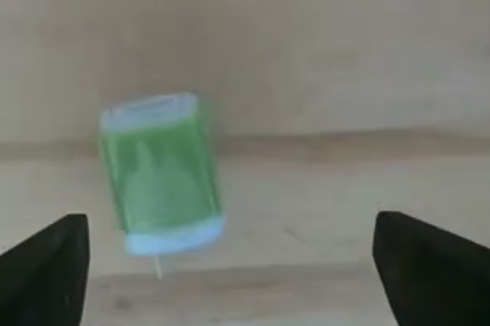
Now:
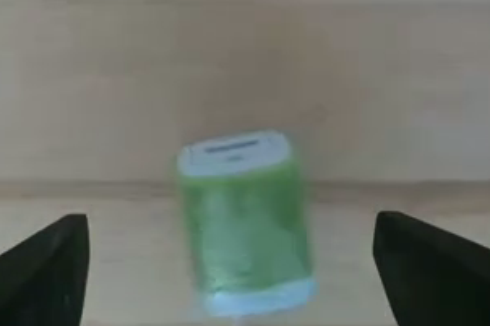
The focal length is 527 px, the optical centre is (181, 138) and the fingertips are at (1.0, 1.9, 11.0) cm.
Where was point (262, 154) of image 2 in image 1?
[176, 113]
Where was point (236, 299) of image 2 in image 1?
[152, 238]
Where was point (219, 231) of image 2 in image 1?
[139, 181]
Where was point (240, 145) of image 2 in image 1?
[156, 105]
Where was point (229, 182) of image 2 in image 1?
[147, 138]
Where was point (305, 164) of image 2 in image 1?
[213, 119]
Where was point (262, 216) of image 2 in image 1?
[177, 166]
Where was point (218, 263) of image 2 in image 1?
[137, 208]
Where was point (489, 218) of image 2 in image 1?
[376, 163]
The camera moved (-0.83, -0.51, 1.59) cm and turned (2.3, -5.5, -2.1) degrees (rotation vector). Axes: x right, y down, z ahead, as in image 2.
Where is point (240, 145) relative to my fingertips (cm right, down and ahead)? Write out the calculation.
Same point in image 1: (156, 105)
Lens distortion: small
Corrected for the turn = (156, 105) rotated by (-2.3, 5.5, 2.1) degrees = (207, 126)
Shift in x = 207 - 240 = -33 px
Pixels from centre = 207 - 181 = 26 px
Depth = (focal length * move right - pixels from centre * move ahead) / shift = (527 * (-0.83) - 26 * 1.59) / (-33) = (-437.41 - 41.34) / (-33) = -478.75 / (-33) = 14.5 cm
Right of the camera = (x - centre x) * depth / focal length = (240 - 181) * 14.5 / 527 = 1.6 cm
Down from the camera = (y - centre y) * depth / focal length = (145 - 138) * 14.5 / 527 = 0.2 cm
From the fingertips = (right, down, depth) - fingertips = (1.6, 0.2, 14.5) - (1.0, 1.9, 11.0) = (0.6, -1.7, 3.5) cm
Between the fingers? no
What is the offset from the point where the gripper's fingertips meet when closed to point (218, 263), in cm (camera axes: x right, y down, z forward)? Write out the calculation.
Same point in image 1: (137, 208)
Lens distortion: small
Corrected for the turn = (137, 208) rotated by (-2.3, 5.5, 2.1) degrees = (185, 229)
Shift in y = 229 - 263 = -34 px
Pixels from centre = 229 - 138 = 91 px
Depth = (focal length * move down - pixels from centre * move ahead) / shift = (527 * (-0.51) - 91 * 1.59) / (-34) = (-268.77 - 144.69) / (-34) = -413.46 / (-34) = 12.2 cm
Right of the camera = (x - centre x) * depth / focal length = (218 - 181) * 12.2 / 527 = 0.9 cm
Down from the camera = (y - centre y) * depth / focal length = (263 - 138) * 12.2 / 527 = 2.9 cm
From the fingertips = (right, down, depth) - fingertips = (0.9, 2.9, 12.2) - (1.0, 1.9, 11.0) = (-0.1, 1.0, 1.2) cm
Between the fingers? maybe
